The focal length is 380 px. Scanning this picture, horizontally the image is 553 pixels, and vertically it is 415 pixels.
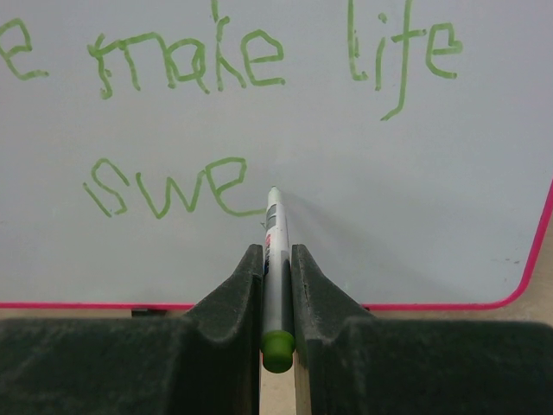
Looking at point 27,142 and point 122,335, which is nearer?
point 122,335

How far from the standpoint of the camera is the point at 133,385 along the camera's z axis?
0.102ft

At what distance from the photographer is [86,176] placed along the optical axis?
235 millimetres

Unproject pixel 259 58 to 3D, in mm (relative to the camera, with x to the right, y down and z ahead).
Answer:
(-9, -79, 200)

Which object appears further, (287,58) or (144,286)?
(144,286)

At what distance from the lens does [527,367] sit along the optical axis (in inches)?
1.23

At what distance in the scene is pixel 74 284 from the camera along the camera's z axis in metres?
0.270

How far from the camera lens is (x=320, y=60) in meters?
0.199

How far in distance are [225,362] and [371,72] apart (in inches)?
7.33

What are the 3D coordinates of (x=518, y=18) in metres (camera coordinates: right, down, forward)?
(0.120, -0.094, 0.184)

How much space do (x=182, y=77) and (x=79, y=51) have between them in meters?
0.057

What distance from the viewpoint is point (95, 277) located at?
0.266 metres

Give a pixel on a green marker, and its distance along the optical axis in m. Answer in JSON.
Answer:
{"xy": [276, 226], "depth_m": 0.160}

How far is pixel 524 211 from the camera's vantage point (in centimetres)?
22.8

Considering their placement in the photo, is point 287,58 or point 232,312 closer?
point 232,312

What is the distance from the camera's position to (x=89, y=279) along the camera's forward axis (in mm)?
267

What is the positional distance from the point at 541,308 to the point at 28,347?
1.103 ft

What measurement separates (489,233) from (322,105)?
0.135m
